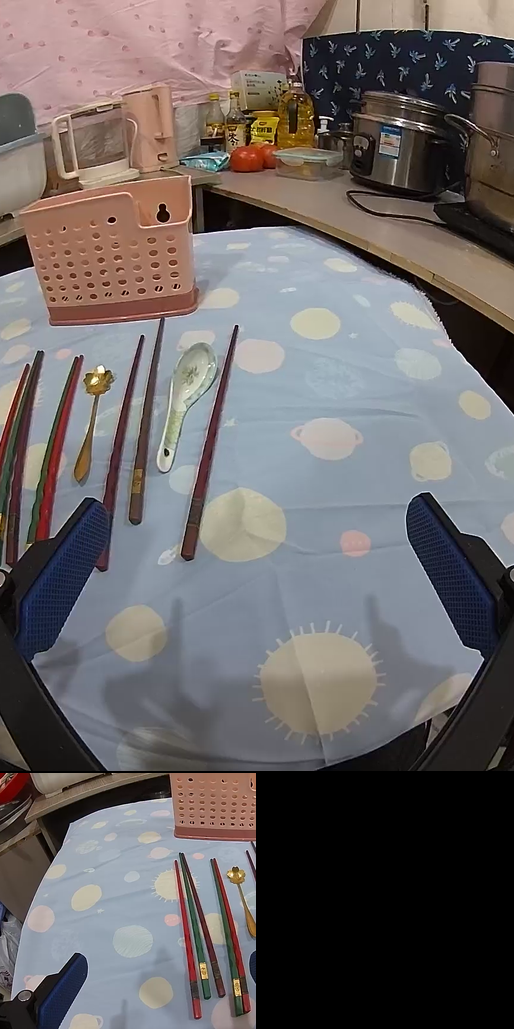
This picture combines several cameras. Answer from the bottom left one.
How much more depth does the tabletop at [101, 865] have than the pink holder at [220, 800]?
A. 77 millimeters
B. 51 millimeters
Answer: A.
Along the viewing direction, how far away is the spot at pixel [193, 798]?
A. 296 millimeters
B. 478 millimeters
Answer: A.
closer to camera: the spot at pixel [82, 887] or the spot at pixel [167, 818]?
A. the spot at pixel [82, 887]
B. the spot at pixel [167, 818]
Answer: A.
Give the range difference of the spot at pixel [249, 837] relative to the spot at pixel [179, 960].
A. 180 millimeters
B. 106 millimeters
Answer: B.
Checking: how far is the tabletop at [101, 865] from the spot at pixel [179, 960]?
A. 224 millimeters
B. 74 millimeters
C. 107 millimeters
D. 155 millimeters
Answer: A.
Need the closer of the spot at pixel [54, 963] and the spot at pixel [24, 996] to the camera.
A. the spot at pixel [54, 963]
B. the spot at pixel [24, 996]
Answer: B.
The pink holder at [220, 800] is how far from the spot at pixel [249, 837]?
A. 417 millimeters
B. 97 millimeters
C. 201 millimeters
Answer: B.
